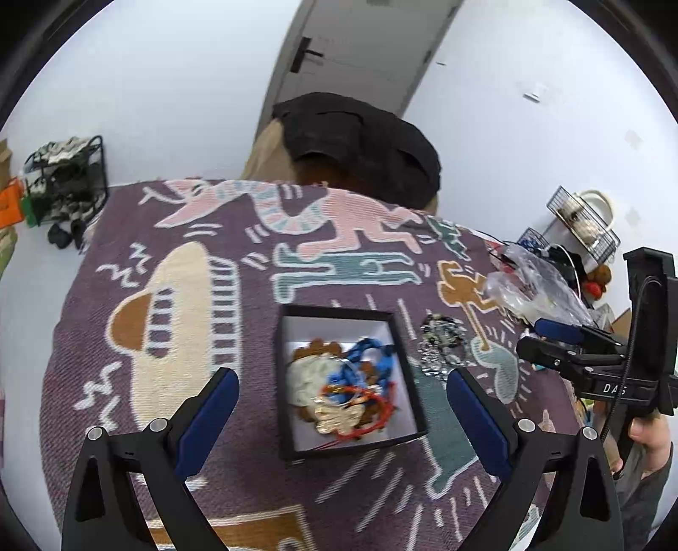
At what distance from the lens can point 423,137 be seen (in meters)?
0.62

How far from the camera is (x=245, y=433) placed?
17.7 cm

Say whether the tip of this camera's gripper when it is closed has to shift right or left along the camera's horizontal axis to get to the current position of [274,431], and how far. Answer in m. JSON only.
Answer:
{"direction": "left", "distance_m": 0.054}

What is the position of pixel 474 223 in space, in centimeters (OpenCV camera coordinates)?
(60.5, -32.5, 104.4)

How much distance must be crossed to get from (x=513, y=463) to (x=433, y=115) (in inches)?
64.52

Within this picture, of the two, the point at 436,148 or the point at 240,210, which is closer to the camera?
the point at 240,210

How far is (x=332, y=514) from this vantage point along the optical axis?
6.02 inches

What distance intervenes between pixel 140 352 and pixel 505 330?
1.694 ft

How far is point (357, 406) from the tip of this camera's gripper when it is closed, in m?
0.09

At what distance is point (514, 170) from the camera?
819 mm

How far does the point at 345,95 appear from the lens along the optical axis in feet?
4.02

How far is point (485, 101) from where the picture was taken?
2.793ft

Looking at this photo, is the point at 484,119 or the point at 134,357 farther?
the point at 484,119

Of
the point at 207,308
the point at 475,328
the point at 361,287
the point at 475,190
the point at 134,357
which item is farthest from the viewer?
the point at 475,190

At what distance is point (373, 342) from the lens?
0.763 ft

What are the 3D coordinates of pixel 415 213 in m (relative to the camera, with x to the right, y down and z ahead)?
(0.151, -0.164, 0.499)

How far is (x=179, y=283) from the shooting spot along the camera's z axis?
9.35 inches

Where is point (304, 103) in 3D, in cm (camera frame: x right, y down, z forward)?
(-8.6, -45.2, 49.1)

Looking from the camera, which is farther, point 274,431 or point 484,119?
point 484,119

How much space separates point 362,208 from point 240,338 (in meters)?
0.31

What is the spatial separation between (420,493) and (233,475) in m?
0.17

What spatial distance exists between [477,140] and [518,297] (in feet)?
3.15

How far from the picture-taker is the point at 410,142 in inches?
23.22

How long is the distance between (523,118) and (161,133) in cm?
184.6

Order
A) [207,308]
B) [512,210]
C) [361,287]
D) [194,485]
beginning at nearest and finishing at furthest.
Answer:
[194,485] < [207,308] < [361,287] < [512,210]

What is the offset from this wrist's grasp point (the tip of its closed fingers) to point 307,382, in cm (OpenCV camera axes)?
(-2.6, 3.4, 6.6)

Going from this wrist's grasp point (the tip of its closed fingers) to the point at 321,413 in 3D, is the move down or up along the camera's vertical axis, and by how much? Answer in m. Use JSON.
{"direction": "down", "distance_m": 0.056}
